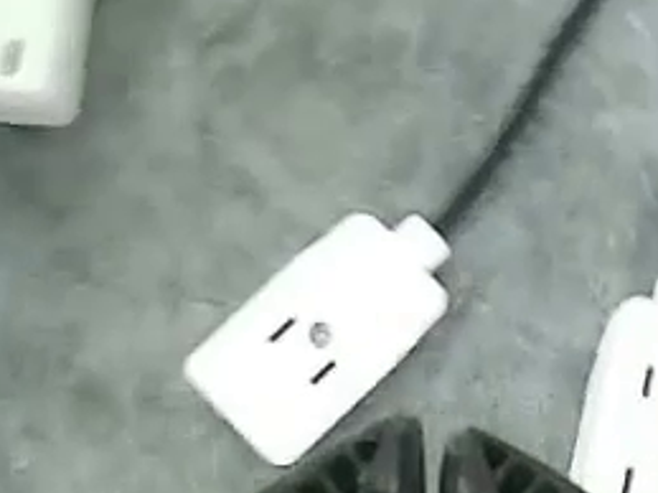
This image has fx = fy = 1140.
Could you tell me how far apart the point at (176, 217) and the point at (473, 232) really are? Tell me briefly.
Close to 6.5cm.
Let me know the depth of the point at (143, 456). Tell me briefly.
Close to 25.2cm.
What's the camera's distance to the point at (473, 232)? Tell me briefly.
Somewhere near 25.5cm.
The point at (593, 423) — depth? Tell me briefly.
Looks like 23.1cm.
